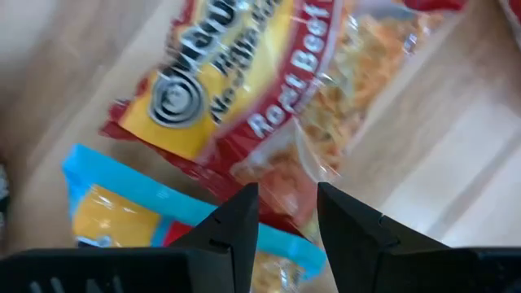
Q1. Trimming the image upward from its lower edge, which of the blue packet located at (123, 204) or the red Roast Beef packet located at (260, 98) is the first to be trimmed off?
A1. the blue packet

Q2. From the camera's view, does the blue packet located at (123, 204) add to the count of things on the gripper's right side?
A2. no

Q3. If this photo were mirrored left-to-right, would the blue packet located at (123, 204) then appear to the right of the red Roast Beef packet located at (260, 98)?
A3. yes

